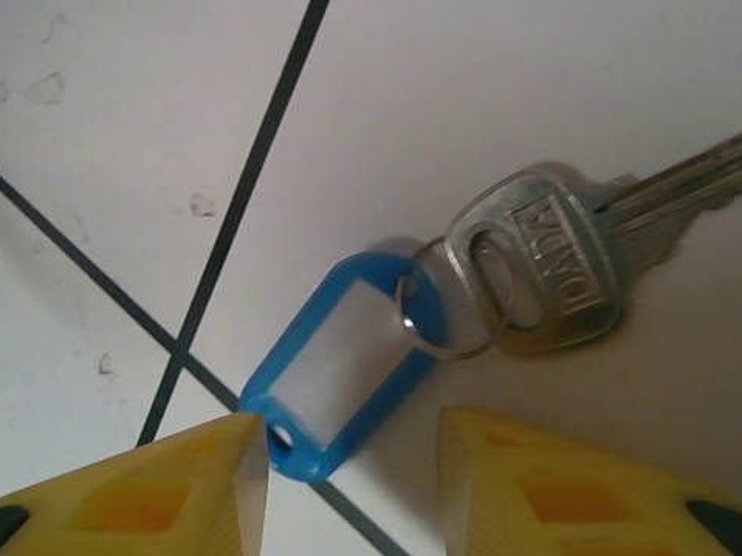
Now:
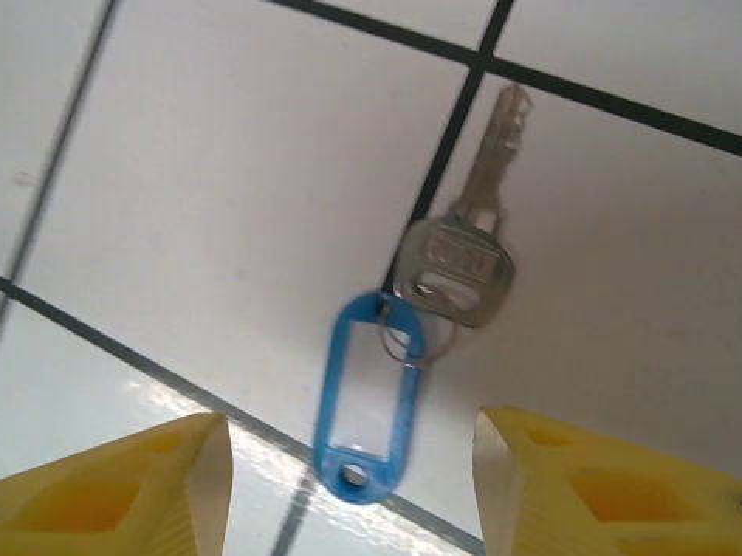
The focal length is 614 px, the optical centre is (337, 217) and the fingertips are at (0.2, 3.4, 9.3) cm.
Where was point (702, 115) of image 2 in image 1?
out of view
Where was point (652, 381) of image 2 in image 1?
out of view
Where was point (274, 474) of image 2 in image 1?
out of view
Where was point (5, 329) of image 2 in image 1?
[172, 395]
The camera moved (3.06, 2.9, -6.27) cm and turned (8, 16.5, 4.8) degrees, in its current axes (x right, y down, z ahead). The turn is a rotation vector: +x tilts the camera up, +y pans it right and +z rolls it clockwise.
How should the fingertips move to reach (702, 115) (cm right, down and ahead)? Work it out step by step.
In image 1: out of view, so can't triangulate
Estimated depth: about 12.4 cm
Right of the camera = (x - centre x) * depth / focal length = (702 - 337) * 12.4 / 614 = 7.4 cm
Down from the camera = (y - centre y) * depth / focal length = (115 - 217) * 12.4 / 614 = -2.1 cm
From the fingertips = (right, down, depth) - fingertips = (7.4, -2.1, 12.4) - (0.2, 3.4, 9.3) = (7.2, -5.5, 3.1) cm
Between the fingers? no
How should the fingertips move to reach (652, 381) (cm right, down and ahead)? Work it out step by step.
In image 1: out of view, so can't triangulate
Estimated depth: about 12.5 cm
Right of the camera = (x - centre x) * depth / focal length = (652 - 337) * 12.5 / 614 = 6.4 cm
Down from the camera = (y - centre y) * depth / focal length = (381 - 217) * 12.5 / 614 = 3.3 cm
From the fingertips = (right, down, depth) - fingertips = (6.4, 3.3, 12.5) - (0.2, 3.4, 9.3) = (6.2, -0.1, 3.2) cm
Between the fingers? no
